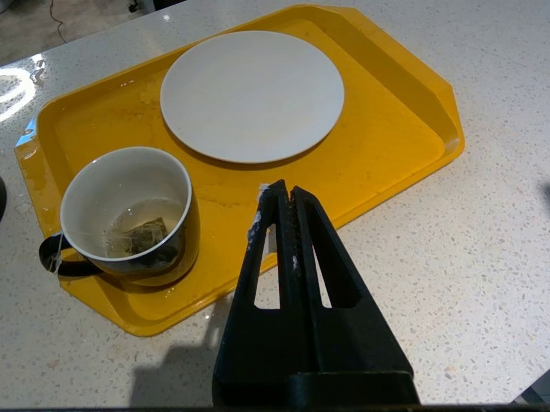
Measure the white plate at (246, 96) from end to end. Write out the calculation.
Real span ≈ 20.1 cm
Edges: (160, 96), (343, 96)
Span in pixels = 343 - 160 = 183 px
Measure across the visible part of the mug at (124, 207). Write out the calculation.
Real span ≈ 9.5 cm
Edges: (115, 276), (132, 147)
Span in pixels = √((132 - 115)² + (276 - 147)²) = 130 px
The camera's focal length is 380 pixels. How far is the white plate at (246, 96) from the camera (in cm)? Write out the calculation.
Distance = focal length · real span / span in pixels = 380 · 20.1 / 183 = 41.7 cm
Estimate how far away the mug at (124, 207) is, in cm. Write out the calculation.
Distance = focal length · real span / span in pixels = 380 · 9.5 / 130 = 27.8 cm
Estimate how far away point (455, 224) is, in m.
0.353
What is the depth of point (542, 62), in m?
0.463
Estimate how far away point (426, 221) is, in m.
0.355
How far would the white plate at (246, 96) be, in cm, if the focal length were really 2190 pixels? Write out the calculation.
Distance = focal length · real span / span in pixels = 2190 · 20.1 / 183 = 240.5 cm
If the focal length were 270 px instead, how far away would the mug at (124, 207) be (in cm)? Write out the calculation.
Distance = focal length · real span / span in pixels = 270 · 9.5 / 130 = 19.7 cm
